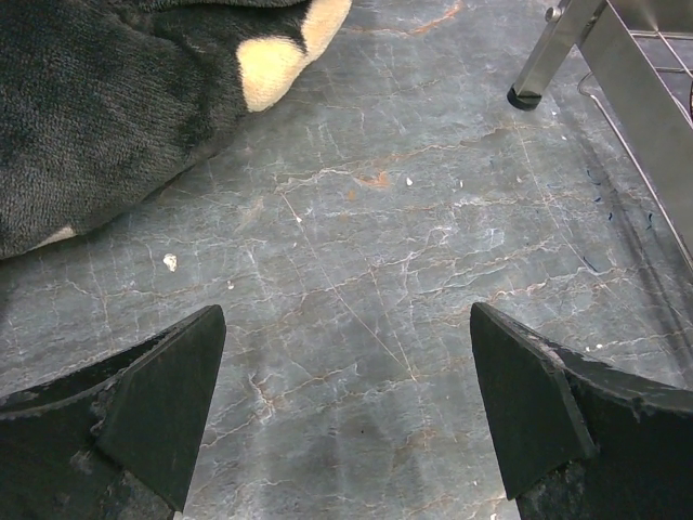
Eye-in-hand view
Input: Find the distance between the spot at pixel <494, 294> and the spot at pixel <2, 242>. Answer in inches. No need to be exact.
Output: 9 inches
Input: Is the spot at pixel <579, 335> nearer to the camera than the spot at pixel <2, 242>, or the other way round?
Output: the spot at pixel <2, 242>
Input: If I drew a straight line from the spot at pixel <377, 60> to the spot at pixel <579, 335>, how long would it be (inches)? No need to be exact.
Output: 9 inches
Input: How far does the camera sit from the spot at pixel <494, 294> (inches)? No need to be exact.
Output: 9 inches
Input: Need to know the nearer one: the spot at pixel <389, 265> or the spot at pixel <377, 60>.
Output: the spot at pixel <389, 265>
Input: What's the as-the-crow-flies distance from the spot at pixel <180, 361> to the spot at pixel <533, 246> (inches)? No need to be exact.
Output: 8 inches
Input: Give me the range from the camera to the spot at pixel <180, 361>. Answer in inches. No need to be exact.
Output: 4 inches
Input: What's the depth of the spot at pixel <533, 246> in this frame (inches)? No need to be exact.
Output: 10 inches
